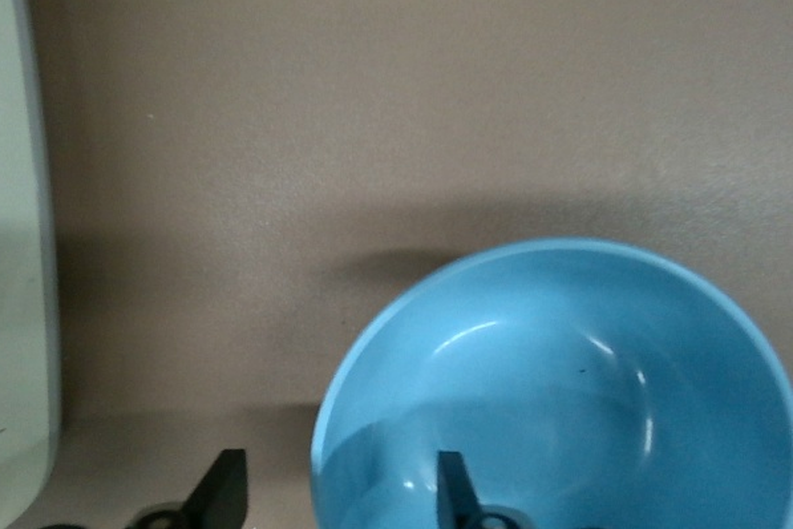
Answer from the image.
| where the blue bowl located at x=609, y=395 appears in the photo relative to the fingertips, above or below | Above |
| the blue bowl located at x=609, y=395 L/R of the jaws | Right |
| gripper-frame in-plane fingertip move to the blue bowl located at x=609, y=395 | Right by 9.2 centimeters; up by 2.8 centimeters |
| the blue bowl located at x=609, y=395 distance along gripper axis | 1.6 centimeters |
